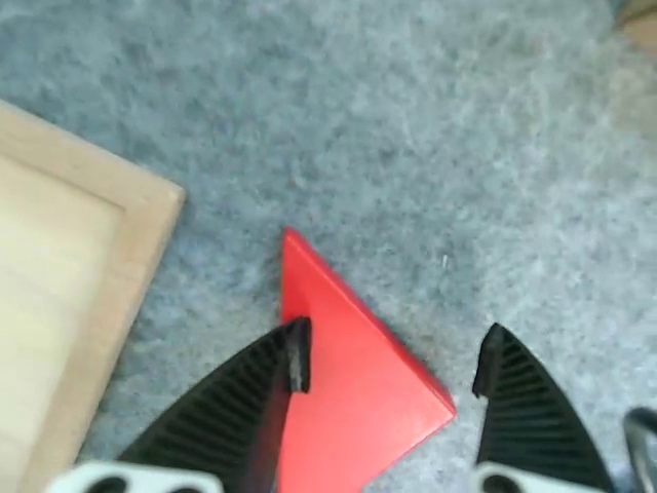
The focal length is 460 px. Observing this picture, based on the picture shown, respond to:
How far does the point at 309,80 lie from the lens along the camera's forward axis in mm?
114

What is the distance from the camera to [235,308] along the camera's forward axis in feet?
0.421

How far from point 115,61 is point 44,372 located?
0.087m

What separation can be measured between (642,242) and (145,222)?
0.130 meters

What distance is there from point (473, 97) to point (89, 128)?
96mm

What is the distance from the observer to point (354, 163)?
11.9 centimetres

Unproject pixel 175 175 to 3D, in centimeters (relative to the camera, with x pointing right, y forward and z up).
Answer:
(-4.3, 11.9, 1.8)

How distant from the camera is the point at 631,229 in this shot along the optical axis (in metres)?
0.124

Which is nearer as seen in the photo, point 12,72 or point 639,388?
point 12,72

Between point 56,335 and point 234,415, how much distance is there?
0.070m

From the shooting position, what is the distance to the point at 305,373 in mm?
114

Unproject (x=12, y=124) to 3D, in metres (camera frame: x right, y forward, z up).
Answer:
(-0.077, 0.108, 0.028)

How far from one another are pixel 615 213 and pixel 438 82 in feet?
0.192

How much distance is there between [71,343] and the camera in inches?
5.04

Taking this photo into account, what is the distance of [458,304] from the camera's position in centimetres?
12.9

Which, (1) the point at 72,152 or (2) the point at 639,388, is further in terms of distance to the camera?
(2) the point at 639,388

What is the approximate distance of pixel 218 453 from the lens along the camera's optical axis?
8.0cm

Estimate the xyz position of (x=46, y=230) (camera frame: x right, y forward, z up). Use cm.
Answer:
(-7.6, 12.0, 0.4)

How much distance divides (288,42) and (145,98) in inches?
1.49

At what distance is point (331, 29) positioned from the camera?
111mm

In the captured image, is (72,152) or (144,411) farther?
(144,411)
